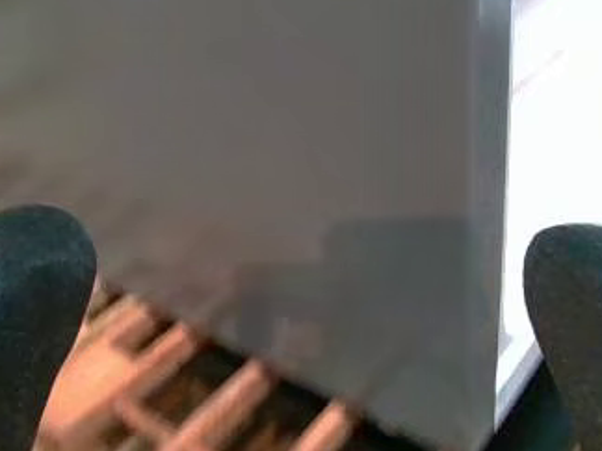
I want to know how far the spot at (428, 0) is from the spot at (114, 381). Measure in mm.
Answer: About 227 millimeters, straight-line.
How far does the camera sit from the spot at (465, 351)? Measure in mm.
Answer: It's 250 millimeters away.
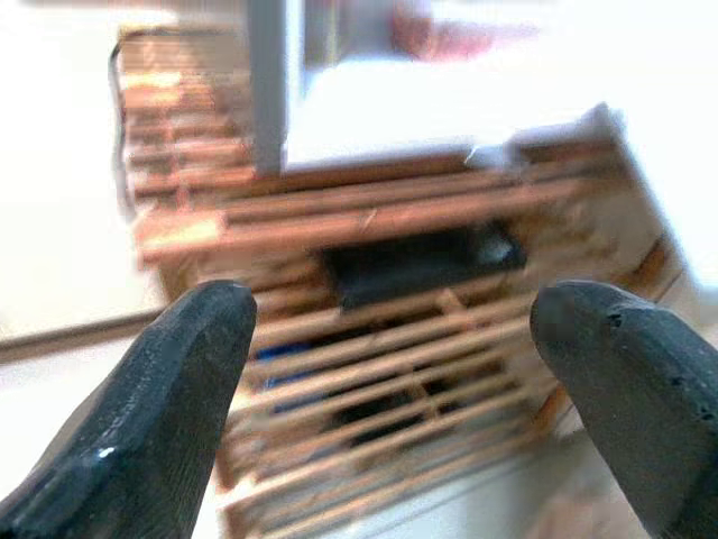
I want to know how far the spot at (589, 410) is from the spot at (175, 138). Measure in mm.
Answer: About 368 millimeters, straight-line.
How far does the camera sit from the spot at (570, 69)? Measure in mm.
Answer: It's 438 millimeters away.
